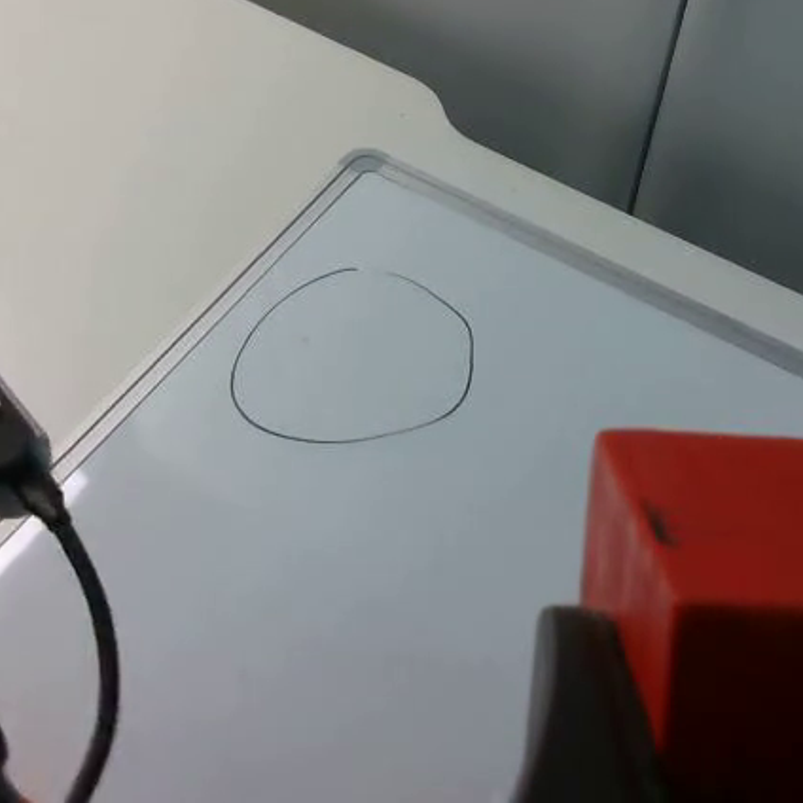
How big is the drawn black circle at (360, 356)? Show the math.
True size ≈ 13.3 cm
Opposite edges: (235, 356), (474, 356)
Size in the image = 474 - 235 = 239 px
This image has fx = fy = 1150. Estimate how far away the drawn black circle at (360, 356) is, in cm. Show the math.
Distance from the camera = focal length × true size / size in the image = 1150 × 13.3 / 239 = 64.0 cm
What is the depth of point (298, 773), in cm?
50.6
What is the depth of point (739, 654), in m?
0.089
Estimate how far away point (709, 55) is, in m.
0.694
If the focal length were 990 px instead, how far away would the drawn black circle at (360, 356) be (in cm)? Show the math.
Distance from the camera = focal length × true size / size in the image = 990 × 13.3 / 239 = 55.1 cm
